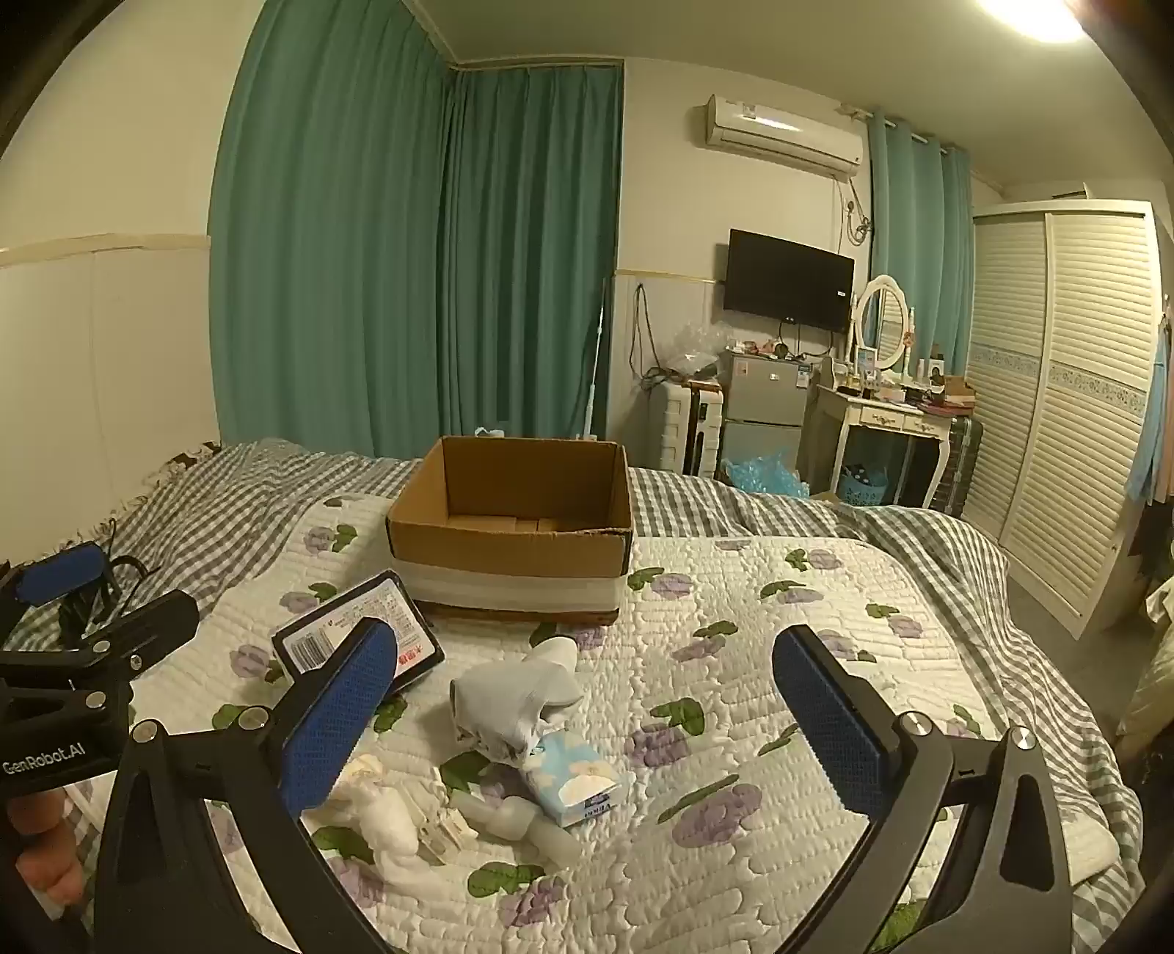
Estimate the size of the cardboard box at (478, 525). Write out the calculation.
True span: about 21.1 cm
Edges: (387, 520), (632, 535)
Span in the image = sqrt((632 - 387)^2 + (535 - 520)^2) = 245 px
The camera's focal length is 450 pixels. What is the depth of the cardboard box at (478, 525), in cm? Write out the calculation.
Distance from the camera = focal length * true span / span in the image = 450 * 21.1 / 245 = 38.8 cm
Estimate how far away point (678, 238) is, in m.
2.019
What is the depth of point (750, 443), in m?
1.975
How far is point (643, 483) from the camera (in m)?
0.687
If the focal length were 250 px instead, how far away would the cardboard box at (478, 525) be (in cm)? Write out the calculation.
Distance from the camera = focal length * true span / span in the image = 250 * 21.1 / 245 = 21.5 cm
